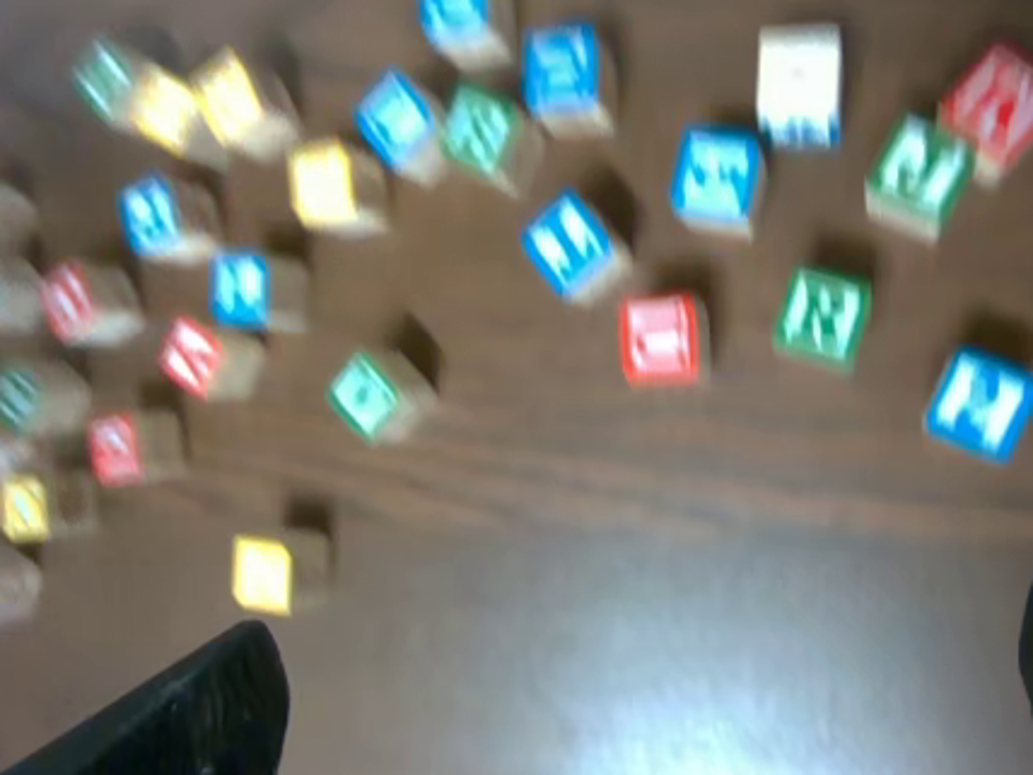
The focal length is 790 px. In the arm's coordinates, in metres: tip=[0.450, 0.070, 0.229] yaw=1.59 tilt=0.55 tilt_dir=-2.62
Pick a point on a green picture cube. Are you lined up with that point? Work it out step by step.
Green picture cube: at (829, 305)
Where the gripper would land: (794, 489)
Error right in the image ≈ 0.016 m
Error up in the image ≈ 0.071 m
Image right, in the arm's axes = (cos(yaw), sin(yaw)) = (cos(1.59), sin(1.59)) = (-0.019, 1.000)
Image up, in the arm's axes = (-sin(yaw), cos(yaw)) = (-1.000, -0.019)
Move = error right * image right + error up * image up = 0.016 * (-0.019, 1.000) + 0.071 * (-1.000, -0.019) = (-0.071, 0.015) m
Target = tip + move = (0.450, 0.070) + (-0.071, 0.015) = (0.379, 0.085) m
Length of the move = sqrt((-0.071)^2 + 0.015^2) = 0.073 m
Lined up (within 0.02 m)? 0.073 >= 0.02, so no
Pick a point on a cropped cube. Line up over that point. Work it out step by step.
Cropped cube: at (720, 167)
Where the gripper would land: (794, 489)
Error right in the image ≈ -0.024 m
Error up in the image ≈ 0.125 m
Image right, in the arm's axes = (cos(yaw), sin(yaw)) = (cos(1.59), sin(1.59)) = (-0.019, 1.000)
Image up, in the arm's axes = (-sin(yaw), cos(yaw)) = (-1.000, -0.019)
Move = error right * image right + error up * image up = -0.024 * (-0.019, 1.000) + 0.125 * (-1.000, -0.019) = (-0.125, -0.026) m
Target = tip + move = (0.450, 0.070) + (-0.125, -0.026) = (0.325, 0.044) m
Length of the move = sqrt((-0.125)^2 + (-0.026)^2) = 0.128 m
Lined up before moving (within 0.02 m)? 0.128 >= 0.02, so no
